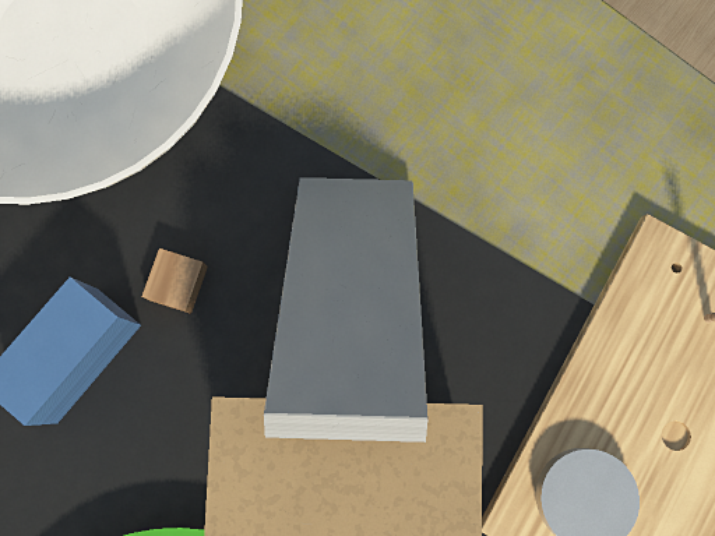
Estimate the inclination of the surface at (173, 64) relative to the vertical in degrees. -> About 58°.
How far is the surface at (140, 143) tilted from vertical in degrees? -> About 46°.
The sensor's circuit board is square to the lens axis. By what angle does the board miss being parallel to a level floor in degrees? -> About 9°.
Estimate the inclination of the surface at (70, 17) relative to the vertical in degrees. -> About 90°.
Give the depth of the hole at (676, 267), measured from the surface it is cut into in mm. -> About 7mm.
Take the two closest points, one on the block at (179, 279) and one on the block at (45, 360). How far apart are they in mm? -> About 12mm.
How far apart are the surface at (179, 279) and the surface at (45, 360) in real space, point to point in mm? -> About 70mm.
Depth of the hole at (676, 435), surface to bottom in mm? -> About 4mm.
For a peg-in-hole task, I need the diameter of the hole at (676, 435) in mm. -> About 14mm.
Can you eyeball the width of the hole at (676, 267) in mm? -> About 5mm.
